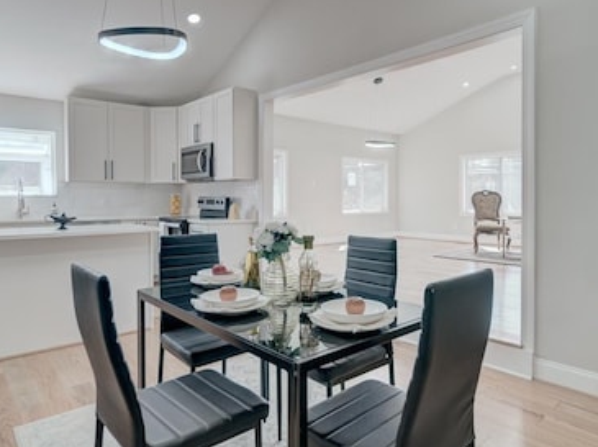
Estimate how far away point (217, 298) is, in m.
1.80
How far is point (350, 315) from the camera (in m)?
1.61
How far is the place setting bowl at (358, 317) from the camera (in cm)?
158.4
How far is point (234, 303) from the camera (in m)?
1.77
